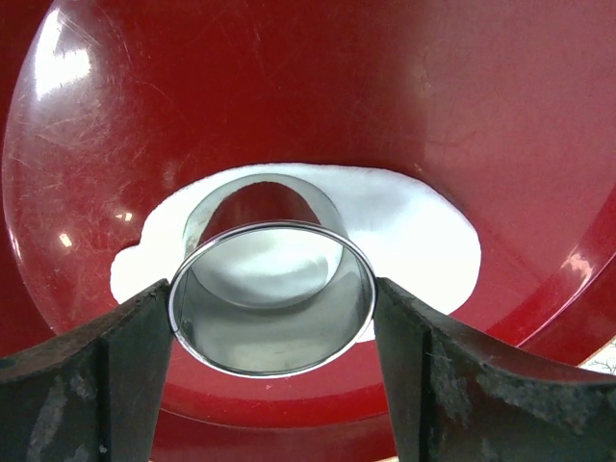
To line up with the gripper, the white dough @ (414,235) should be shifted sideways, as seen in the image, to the left.
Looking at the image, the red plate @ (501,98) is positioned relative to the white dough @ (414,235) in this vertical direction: up.
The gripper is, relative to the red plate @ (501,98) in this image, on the left.
